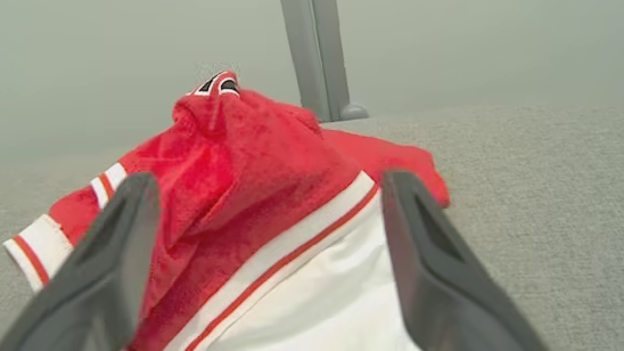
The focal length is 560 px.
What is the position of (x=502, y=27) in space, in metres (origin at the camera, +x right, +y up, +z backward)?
(0.246, 0.192, -0.750)

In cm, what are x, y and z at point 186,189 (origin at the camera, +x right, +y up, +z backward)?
(-5.9, -0.7, -26.2)

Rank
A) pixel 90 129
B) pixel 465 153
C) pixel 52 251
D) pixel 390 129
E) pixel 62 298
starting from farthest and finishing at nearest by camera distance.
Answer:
1. pixel 90 129
2. pixel 390 129
3. pixel 465 153
4. pixel 52 251
5. pixel 62 298

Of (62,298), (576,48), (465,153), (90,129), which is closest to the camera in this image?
(62,298)

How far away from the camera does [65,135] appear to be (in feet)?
2.886

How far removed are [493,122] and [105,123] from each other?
0.626 metres

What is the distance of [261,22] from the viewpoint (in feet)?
2.501

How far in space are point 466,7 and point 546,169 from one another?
1.402 feet

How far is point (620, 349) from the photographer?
252mm

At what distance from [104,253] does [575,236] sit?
28.5 centimetres

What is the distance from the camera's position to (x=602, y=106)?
44.2 cm

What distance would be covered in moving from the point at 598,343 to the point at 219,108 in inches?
7.76

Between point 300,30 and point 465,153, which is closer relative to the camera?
point 465,153

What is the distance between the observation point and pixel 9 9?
776 millimetres

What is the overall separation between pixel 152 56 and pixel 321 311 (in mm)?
626

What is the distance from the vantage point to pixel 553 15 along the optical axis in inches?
29.02

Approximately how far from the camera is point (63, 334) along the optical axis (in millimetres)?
72

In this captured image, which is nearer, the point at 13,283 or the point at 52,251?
the point at 52,251

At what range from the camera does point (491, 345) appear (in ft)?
0.250

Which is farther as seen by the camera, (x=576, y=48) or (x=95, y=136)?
(x=95, y=136)

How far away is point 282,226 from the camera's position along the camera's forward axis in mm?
268

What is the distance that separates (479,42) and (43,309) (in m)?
0.760

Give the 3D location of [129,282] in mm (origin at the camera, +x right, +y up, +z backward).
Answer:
(-29, -17, -87)
